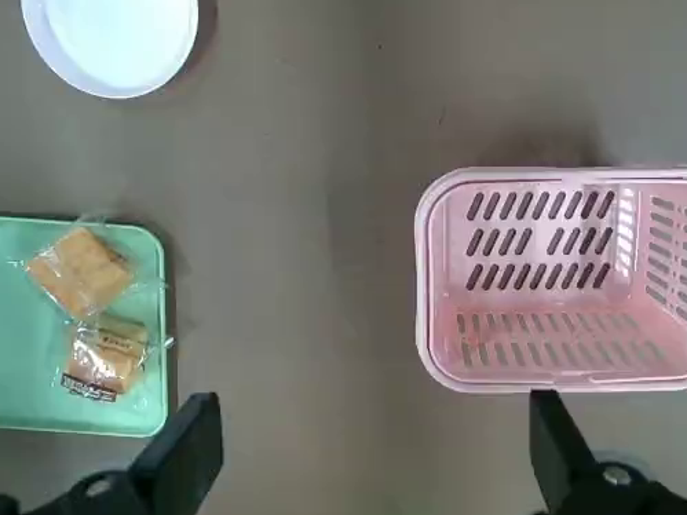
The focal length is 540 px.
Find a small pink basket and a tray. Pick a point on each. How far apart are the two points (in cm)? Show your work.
Small pink basket: pixel (589, 280), depth ≈ 61.0 cm
Tray: pixel (17, 343), depth ≈ 63.9 cm
Gap across the image ≈ 68.5 cm
Depth gap = 63.9 - 61.0 = 2.9 cm
Straight-line distance = sqrt(gap across the image^2 + depth gap^2) = sqrt(68.5^2 + 2.9^2) = 68.6 cm
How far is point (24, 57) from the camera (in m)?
0.575
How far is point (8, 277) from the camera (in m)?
0.622
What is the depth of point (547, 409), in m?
0.124
